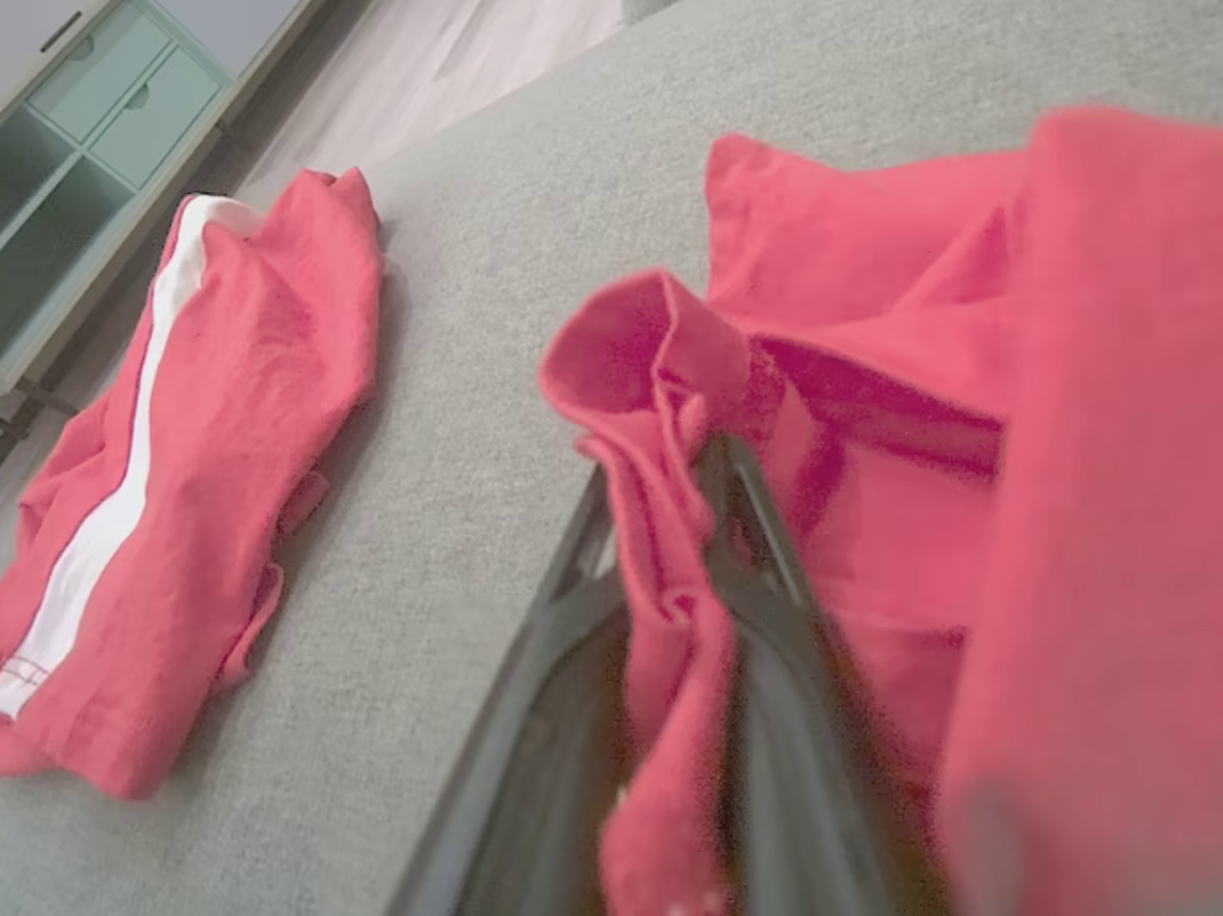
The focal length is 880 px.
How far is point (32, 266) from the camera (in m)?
1.919
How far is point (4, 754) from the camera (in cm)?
28.5
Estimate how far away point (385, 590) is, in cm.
22.5
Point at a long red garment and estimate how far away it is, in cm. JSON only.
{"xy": [136, 597], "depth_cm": 24.8}
